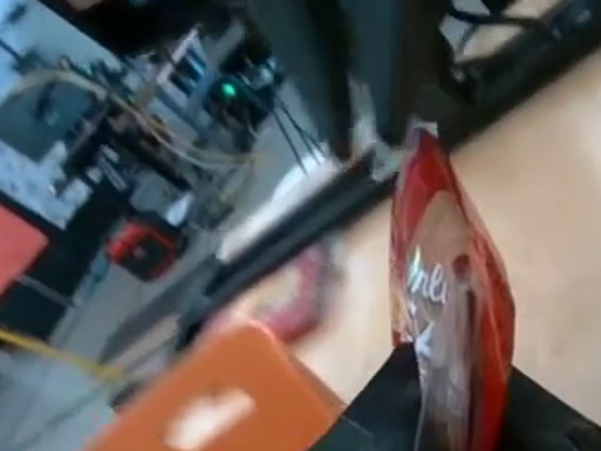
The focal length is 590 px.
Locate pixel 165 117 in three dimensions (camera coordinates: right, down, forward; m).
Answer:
(-0.951, -0.769, 4.563)

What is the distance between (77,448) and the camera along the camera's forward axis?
3358 mm

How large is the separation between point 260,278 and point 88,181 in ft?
14.063

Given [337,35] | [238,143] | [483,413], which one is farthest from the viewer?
[238,143]

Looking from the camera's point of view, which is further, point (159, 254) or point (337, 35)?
point (159, 254)

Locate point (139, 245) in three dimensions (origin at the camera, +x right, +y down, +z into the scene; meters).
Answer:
(-1.084, 0.149, 4.301)

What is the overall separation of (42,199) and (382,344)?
4641 mm

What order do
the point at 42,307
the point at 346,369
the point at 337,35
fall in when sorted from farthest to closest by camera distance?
the point at 42,307 → the point at 346,369 → the point at 337,35

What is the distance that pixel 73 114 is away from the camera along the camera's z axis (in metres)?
4.389

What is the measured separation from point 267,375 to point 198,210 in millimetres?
4212

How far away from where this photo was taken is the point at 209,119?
4630mm

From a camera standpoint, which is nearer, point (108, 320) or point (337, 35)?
point (337, 35)

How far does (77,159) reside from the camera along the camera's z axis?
4.490 meters

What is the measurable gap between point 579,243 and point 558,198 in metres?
0.045

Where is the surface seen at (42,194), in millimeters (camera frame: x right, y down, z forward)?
(-1816, -208, 4601)

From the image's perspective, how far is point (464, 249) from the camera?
7.6 centimetres

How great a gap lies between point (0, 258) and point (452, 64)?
5371 mm

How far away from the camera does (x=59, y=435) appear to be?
3.747 m

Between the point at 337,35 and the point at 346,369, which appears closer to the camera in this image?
the point at 337,35

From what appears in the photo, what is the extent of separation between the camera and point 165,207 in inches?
184.07

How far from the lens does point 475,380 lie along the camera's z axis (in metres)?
0.071

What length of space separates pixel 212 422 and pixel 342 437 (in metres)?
0.238

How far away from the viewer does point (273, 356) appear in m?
0.256
